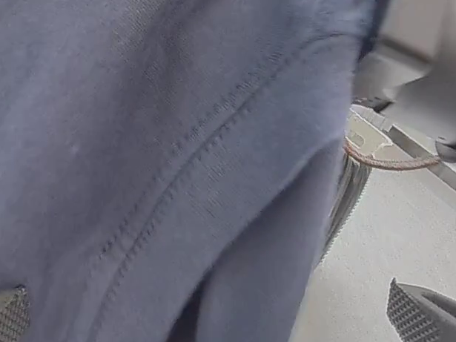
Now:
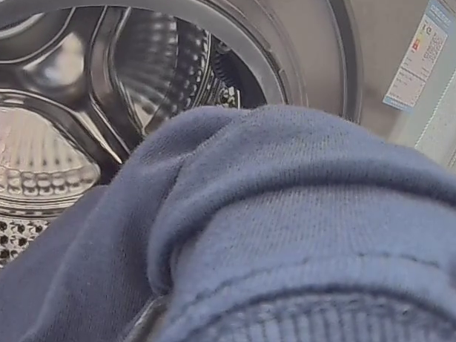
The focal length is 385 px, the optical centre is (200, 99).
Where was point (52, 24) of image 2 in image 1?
out of view
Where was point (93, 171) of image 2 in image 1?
hidden
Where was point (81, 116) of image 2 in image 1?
out of view
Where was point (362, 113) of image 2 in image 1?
out of view
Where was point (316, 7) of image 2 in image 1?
out of view
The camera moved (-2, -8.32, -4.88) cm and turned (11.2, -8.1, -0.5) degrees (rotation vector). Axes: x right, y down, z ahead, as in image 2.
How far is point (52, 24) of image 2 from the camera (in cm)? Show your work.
In image 1: out of view, so can't triangulate
Depth: about 45.6 cm
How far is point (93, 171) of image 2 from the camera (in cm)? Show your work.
In image 1: hidden, so can't triangulate
Depth: about 58.6 cm
